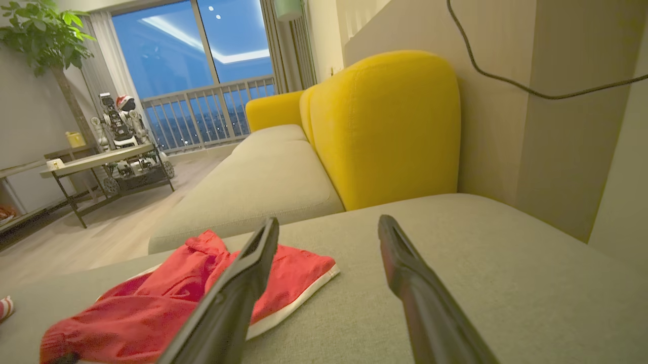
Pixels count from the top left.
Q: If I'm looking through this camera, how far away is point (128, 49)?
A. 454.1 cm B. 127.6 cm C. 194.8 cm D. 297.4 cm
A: D
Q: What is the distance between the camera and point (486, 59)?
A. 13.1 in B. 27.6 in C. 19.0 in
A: C
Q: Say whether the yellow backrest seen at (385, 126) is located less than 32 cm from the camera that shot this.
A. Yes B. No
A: B
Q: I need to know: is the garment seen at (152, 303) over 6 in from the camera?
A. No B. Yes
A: B
